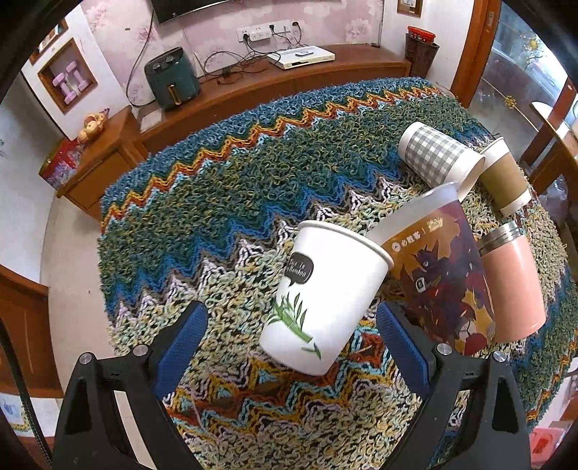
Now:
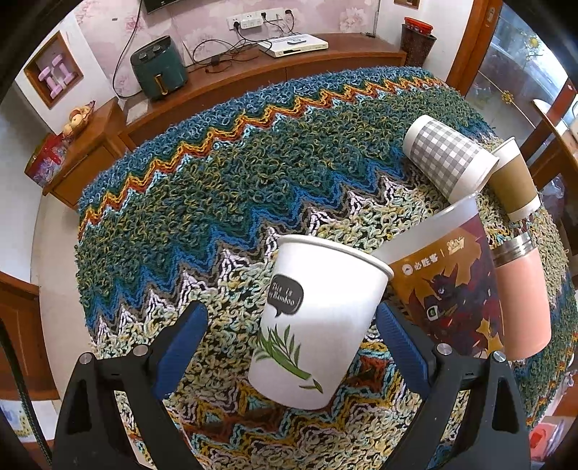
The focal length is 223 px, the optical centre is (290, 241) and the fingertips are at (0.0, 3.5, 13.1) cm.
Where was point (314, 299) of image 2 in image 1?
[322, 273]
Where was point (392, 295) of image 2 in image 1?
[389, 279]
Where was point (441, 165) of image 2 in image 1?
[430, 165]
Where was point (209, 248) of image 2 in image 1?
[228, 239]
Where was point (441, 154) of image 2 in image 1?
[431, 155]
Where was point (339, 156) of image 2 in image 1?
[341, 161]
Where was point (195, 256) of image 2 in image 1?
[215, 245]
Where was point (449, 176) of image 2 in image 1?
[438, 174]
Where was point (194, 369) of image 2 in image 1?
[210, 345]
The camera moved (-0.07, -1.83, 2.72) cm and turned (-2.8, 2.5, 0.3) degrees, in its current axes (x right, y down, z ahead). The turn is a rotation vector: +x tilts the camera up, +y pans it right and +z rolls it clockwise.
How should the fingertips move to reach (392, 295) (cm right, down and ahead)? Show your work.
Same point in image 1: (389, 279)
Lens distortion: too large to triangulate
Depth by eye ≈ 15.6 cm
Right of the camera ≈ 7.9 cm
Down from the camera ≈ 4.2 cm
Offset = (right, down, depth) - fingertips = (7.9, 4.2, 15.6) - (0.0, 3.5, 13.1) = (7.9, 0.7, 2.5) cm
Is that point where the fingertips would close? no
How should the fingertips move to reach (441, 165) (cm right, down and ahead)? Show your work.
Same point in image 1: (430, 165)
Lens distortion: too large to triangulate
Depth by eye ≈ 14.9 cm
Right of the camera ≈ 12.8 cm
Down from the camera ≈ -6.5 cm
Offset = (right, down, depth) - fingertips = (12.8, -6.5, 14.9) - (0.0, 3.5, 13.1) = (12.8, -10.0, 1.8) cm
Is that point where the fingertips would close? no
